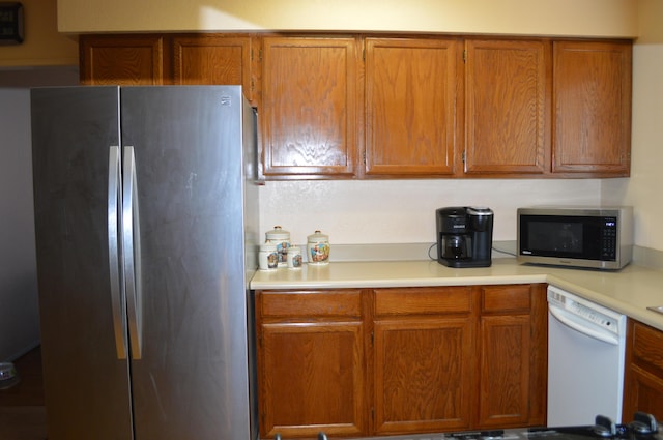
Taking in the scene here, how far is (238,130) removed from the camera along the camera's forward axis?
7.00ft

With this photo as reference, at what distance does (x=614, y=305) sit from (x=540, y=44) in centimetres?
152

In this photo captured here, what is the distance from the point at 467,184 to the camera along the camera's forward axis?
302cm

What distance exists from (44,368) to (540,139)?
2.68 meters

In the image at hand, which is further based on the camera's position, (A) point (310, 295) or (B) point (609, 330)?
(A) point (310, 295)

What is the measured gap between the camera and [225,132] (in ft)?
6.98

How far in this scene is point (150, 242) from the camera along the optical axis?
211cm

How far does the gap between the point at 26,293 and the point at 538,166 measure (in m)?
4.05

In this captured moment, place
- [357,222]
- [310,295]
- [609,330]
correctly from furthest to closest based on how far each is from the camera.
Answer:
1. [357,222]
2. [310,295]
3. [609,330]

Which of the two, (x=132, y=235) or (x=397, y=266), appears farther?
(x=397, y=266)

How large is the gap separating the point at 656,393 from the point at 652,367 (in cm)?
9

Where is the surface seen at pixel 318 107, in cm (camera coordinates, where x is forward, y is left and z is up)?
(262, 7, 59)

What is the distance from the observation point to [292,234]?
2.96 m

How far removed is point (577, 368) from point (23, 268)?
415 cm

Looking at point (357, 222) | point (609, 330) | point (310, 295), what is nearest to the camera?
point (609, 330)

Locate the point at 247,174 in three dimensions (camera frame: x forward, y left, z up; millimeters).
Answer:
(2297, 386, 208)

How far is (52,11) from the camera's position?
297cm

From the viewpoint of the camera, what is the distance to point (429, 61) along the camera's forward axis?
2662 millimetres

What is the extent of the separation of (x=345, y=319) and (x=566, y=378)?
3.36 ft

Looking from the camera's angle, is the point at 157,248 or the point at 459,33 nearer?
the point at 157,248

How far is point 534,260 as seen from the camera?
8.93 ft

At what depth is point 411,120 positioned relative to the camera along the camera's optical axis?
2672 millimetres

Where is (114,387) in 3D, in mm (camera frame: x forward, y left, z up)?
(2156, 930, -719)
